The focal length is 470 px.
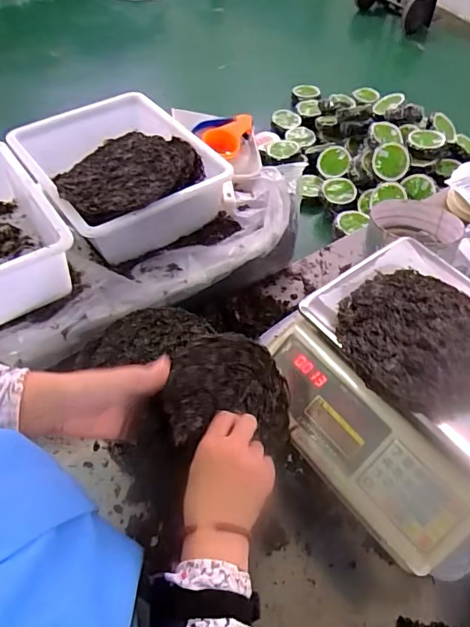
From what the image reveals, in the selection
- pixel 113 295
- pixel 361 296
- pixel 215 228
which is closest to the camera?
pixel 361 296

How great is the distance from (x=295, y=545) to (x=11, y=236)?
726 mm

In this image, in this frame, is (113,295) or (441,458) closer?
(441,458)

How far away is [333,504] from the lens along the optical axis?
74.7cm

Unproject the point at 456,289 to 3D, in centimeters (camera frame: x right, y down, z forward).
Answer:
(30.3, -3.3, 61.7)

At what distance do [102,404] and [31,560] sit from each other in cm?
16.2

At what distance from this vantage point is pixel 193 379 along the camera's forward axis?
46.7 cm

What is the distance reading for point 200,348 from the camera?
1.579 ft

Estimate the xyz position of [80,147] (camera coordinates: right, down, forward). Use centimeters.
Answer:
(-31.6, -34.3, 100.7)

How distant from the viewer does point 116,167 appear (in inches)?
32.73

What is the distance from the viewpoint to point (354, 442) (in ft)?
1.881

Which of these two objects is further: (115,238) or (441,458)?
(115,238)

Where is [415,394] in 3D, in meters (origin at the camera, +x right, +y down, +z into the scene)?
(0.204, 0.091, 0.512)

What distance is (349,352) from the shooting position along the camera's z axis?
54.3cm

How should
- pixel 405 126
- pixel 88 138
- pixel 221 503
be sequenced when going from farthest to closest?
1. pixel 405 126
2. pixel 88 138
3. pixel 221 503

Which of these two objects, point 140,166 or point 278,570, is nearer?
point 278,570

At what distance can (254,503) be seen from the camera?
423mm

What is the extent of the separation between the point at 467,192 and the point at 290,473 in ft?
2.647

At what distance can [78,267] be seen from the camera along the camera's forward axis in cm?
82.4

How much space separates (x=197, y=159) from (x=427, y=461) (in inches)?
25.13

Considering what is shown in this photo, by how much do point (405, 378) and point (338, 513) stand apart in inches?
12.90

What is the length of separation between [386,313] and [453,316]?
0.291ft

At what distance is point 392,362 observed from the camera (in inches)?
21.26
